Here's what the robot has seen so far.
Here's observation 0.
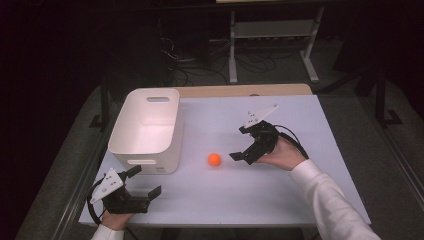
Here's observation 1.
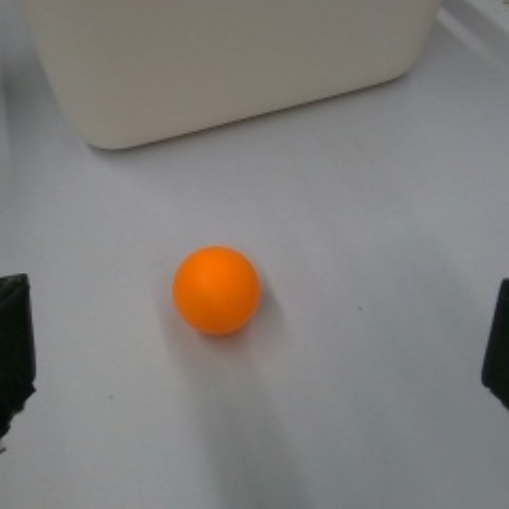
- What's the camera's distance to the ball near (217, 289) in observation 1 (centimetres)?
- 19.6 cm.
